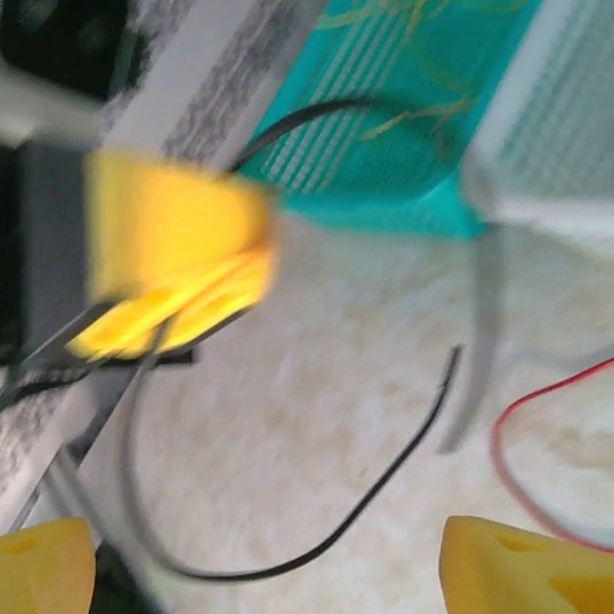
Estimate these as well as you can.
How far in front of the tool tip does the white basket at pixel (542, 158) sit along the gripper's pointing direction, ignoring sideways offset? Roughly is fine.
Roughly 29 cm.
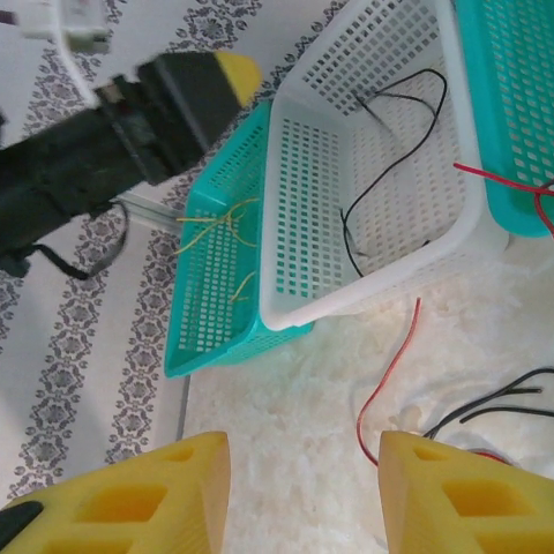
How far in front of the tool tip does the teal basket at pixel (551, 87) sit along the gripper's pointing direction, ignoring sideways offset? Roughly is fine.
Roughly 31 cm.
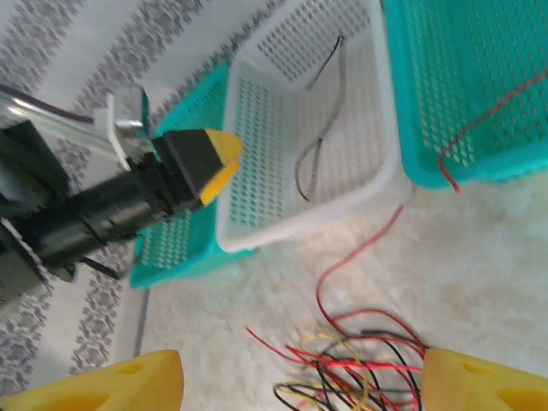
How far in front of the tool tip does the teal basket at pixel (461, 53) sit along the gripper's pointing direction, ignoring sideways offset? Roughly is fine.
Roughly 38 cm.
